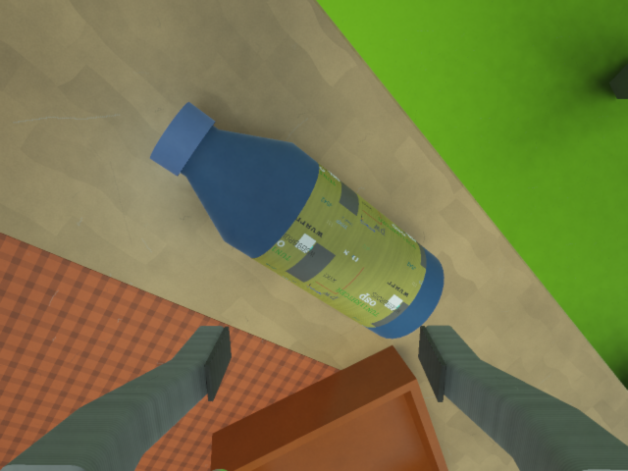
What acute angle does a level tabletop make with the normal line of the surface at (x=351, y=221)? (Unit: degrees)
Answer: 55
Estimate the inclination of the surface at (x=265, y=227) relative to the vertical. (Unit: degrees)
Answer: 76
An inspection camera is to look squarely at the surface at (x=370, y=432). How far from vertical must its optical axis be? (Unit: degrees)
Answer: 0
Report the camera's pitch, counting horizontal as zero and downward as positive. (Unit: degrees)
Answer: 67
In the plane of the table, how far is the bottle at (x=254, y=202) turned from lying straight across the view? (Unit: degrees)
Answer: 38
